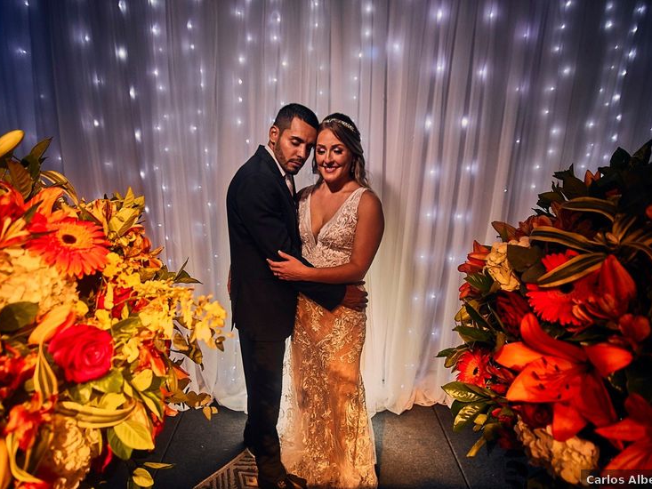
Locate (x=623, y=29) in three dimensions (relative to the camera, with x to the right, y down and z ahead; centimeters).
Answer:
(160, -116, 223)

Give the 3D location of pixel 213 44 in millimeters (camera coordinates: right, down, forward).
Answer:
(-616, -1093, 2157)

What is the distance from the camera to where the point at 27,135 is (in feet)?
7.56

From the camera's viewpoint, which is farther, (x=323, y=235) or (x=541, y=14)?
(x=541, y=14)

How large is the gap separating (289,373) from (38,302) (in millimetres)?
1661

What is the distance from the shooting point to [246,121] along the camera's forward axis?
225 cm

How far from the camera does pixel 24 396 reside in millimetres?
546

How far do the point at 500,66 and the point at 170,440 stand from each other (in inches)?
109

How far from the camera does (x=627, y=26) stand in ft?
7.32

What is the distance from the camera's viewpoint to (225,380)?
8.40 feet

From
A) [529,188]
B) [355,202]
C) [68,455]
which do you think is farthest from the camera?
[529,188]

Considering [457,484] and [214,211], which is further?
[214,211]

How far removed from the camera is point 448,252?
252cm

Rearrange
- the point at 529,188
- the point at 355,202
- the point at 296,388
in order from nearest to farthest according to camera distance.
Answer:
the point at 355,202 → the point at 296,388 → the point at 529,188

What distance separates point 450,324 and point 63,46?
2.83 meters

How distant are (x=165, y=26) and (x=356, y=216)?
1.53 metres

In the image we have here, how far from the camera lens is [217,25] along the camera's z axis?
2.13 m

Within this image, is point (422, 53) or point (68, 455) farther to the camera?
point (422, 53)

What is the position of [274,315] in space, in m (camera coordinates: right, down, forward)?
(-0.23, 0.32, 1.78)

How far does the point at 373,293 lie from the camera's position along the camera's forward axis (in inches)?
96.6

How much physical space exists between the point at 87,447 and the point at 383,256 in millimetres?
1977

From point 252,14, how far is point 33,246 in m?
1.95

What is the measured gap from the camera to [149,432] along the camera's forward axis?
612 mm
